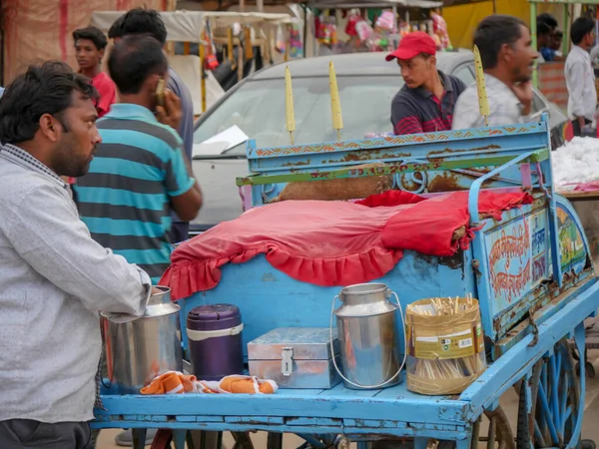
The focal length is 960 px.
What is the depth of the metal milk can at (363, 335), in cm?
275.0
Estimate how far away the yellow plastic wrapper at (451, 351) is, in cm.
262.7
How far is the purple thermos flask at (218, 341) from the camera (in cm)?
294.9
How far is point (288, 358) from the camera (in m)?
2.826
